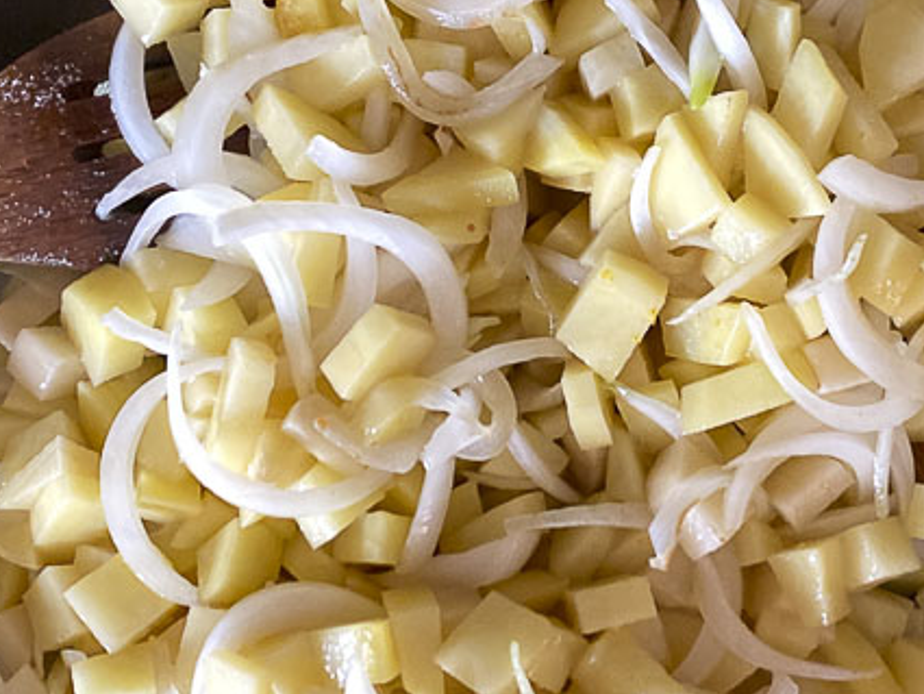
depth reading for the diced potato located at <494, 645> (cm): 48.9
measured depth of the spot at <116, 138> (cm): 53.4
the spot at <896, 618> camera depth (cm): 53.0
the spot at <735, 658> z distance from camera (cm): 51.2
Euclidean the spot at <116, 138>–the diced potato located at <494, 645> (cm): 15.1
